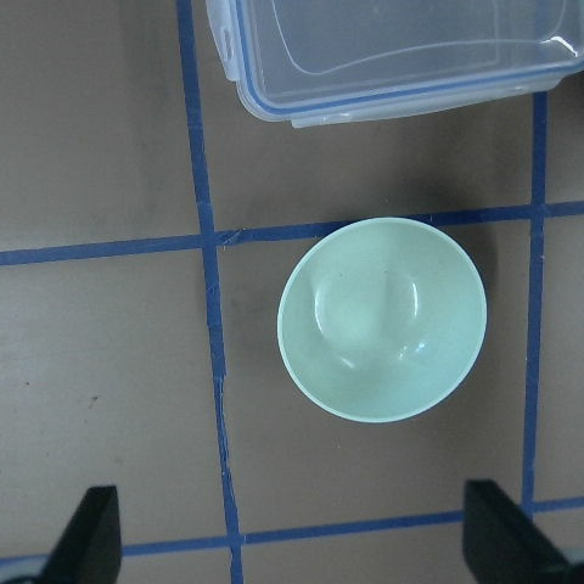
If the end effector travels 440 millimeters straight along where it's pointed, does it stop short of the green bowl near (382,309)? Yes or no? No.
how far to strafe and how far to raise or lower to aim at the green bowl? Needs 88 millimeters right and 16 millimeters up to point at the green bowl.
